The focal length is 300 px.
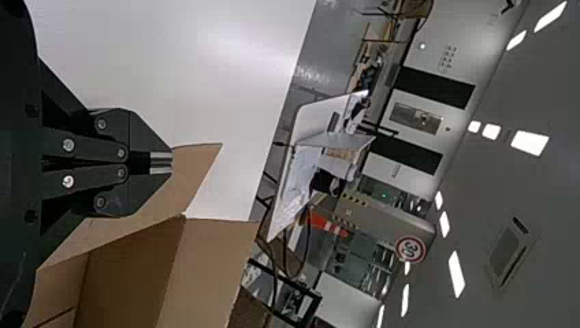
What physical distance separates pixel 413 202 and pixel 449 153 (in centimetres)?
205.6

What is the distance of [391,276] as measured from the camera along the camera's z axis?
1099.5 cm

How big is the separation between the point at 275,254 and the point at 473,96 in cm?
954.9

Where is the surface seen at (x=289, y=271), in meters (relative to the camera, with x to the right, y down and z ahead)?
(-0.007, 0.742, 2.017)

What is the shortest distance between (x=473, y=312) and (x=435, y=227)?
4.34 m

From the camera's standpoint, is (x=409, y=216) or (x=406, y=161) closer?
(x=409, y=216)

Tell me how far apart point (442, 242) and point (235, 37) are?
7.54 metres

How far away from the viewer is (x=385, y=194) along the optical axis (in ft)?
35.35

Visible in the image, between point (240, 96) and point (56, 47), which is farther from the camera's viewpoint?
point (240, 96)

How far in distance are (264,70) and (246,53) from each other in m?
0.06

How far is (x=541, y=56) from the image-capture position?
5.54 metres

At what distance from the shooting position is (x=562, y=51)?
4670 millimetres

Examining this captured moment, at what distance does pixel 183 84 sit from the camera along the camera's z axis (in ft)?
1.13

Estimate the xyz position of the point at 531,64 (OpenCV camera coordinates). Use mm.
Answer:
(4826, -1968, 5867)

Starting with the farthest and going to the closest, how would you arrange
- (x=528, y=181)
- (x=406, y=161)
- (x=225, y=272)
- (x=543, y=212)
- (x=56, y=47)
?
(x=406, y=161) > (x=528, y=181) > (x=543, y=212) > (x=225, y=272) > (x=56, y=47)

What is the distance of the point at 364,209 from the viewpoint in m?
8.31

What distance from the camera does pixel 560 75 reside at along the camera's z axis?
4.40 m

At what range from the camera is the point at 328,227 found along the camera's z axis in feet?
16.62

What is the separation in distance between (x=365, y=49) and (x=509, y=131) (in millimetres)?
3254

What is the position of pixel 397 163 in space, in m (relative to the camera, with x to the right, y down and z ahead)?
(3.771, 0.014, 10.422)

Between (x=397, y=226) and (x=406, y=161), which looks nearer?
(x=397, y=226)

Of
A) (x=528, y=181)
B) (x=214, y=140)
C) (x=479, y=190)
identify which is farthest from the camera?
(x=479, y=190)

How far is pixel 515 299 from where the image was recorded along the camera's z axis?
10.233 ft
